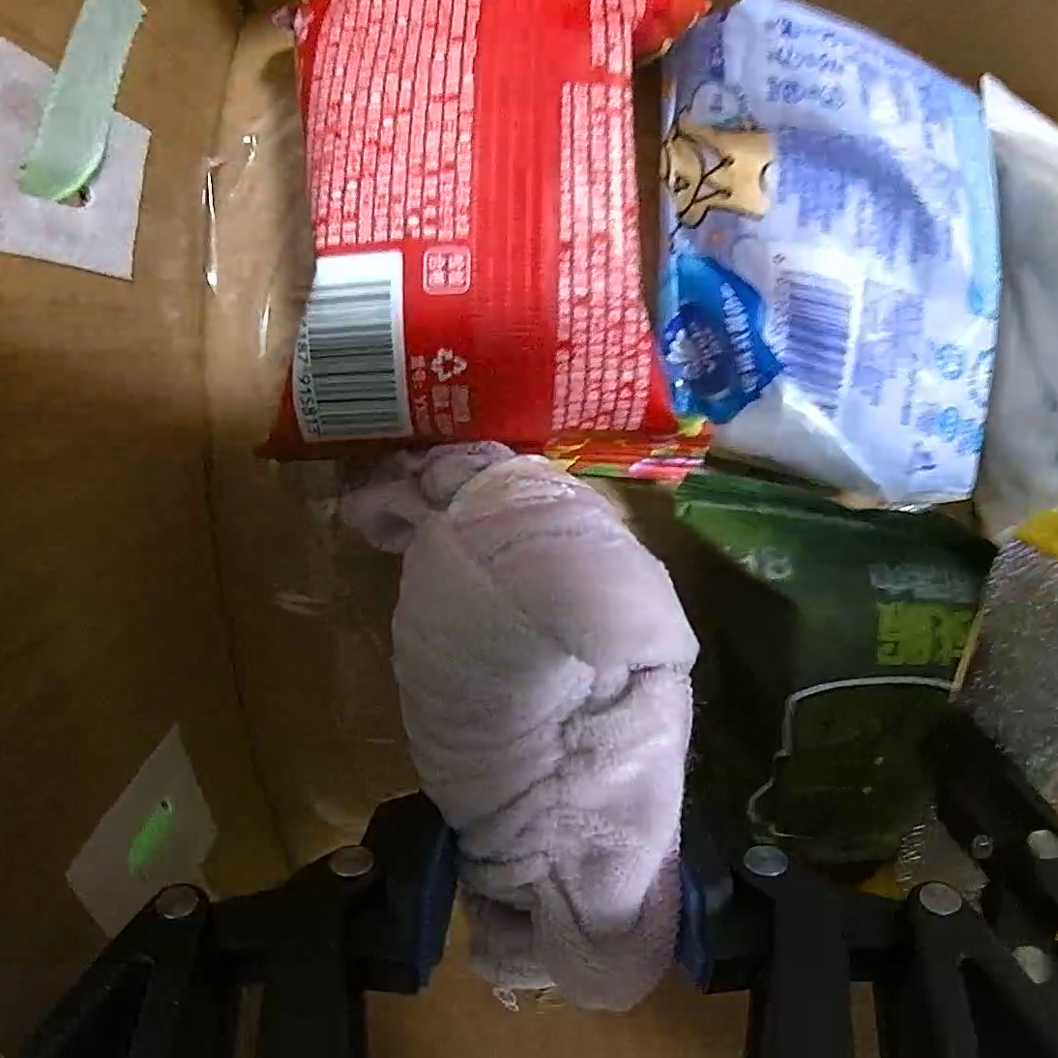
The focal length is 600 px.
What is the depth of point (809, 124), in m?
0.081
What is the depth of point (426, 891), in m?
0.075
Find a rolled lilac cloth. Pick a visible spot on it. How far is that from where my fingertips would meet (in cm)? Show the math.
Where the fingertips would meet: pixel (552, 746), depth ≈ 13.1 cm
Rolled lilac cloth: pixel (545, 700), depth ≈ 8.2 cm
Forward = object depth − fingertip depth = 8.2 − 13.1 = -4.9 cm
Right of the fingertips ≈ -0.1 cm
Down from the fingertips ≈ -2.0 cm
Distance = √(forward² + right² + down²) = √((-4.9)² + (-0.1)² + (-2.0)²) = 5.3 cm
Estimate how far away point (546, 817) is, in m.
0.082
